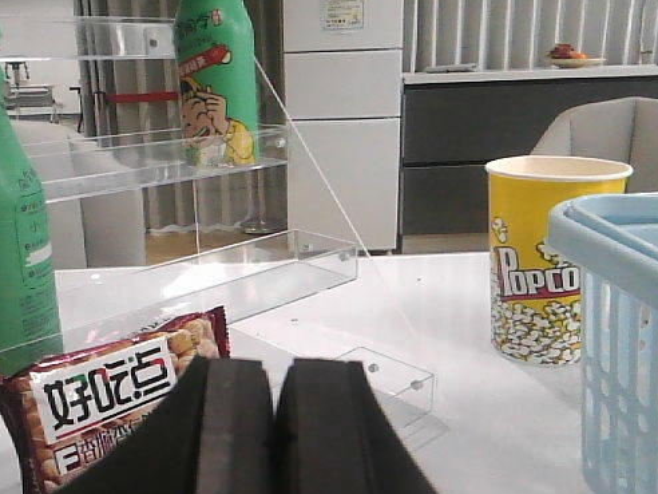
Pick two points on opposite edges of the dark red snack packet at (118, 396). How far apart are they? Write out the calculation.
True size: about 13.5 cm
Opposite edges: (13, 441), (229, 350)
Size in pixels = sqrt((229 - 13)^2 + (441 - 350)^2) = 234 px
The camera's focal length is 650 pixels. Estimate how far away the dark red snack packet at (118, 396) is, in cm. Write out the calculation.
Depth = focal length * true size / size in pixels = 650 * 13.5 / 234 = 37.5 cm
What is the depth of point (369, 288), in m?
0.83
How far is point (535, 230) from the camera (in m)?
0.56
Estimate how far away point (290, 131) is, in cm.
58.9
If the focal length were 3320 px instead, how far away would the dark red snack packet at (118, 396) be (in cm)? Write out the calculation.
Depth = focal length * true size / size in pixels = 3320 * 13.5 / 234 = 191.5 cm
